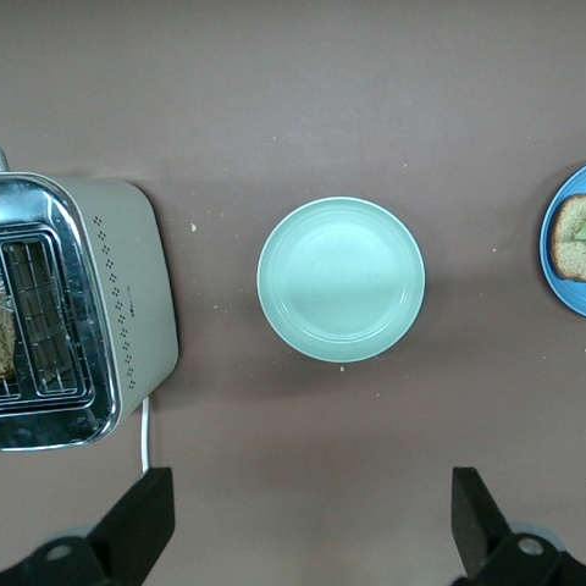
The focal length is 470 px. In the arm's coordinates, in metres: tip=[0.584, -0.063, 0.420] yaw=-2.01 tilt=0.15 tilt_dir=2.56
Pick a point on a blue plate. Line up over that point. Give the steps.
Blue plate: pixel (342, 269)
Going straight down, the gripper lands at: (343, 268)
Gap right in the picture ≈ 0.000 m
Gap up in the picture ≈ -0.001 m
Picture right, in the arm's axes = (cos(yaw), sin(yaw)) = (cos(-2.01), sin(-2.01)) = (-0.425, -0.905)
Picture up, in the arm's axes = (-sin(yaw), cos(yaw)) = (0.905, -0.425)
Move = gap right × picture right + gap up × picture up = 0.000 × (-0.425, -0.905) + (-0.001) × (0.905, -0.425) = (-0.001, 0.000) m
Target = tip + move = (0.584, -0.063) + (-0.001, 0.000) = (0.583, -0.063) m
Distance to move = √((-0.001)² + 0.000²) = 0.001 m
Lined up before the move (within 0.02 m)? 0.001 < 0.02, so yes
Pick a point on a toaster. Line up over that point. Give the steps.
Toaster: pixel (70, 244)
Going straight down, the gripper lands at: (343, 268)
Gap right in the picture ≈ -0.226 m
Gap up in the picture ≈ 0.054 m
Picture right, in the arm's axes = (cos(yaw), sin(yaw)) = (cos(-2.01), sin(-2.01)) = (-0.425, -0.905)
Picture up, in the arm's axes = (-sin(yaw), cos(yaw)) = (0.905, -0.425)
Move = gap right × picture right + gap up × picture up = -0.226 × (-0.425, -0.905) + 0.054 × (0.905, -0.425) = (0.145, 0.182) m
Target = tip + move = (0.584, -0.063) + (0.145, 0.182) = (0.729, 0.119) m
Distance to move = √(0.145² + 0.182²) = 0.233 m
Lined up before the move (within 0.02 m)? 0.233 ≥ 0.02, so no
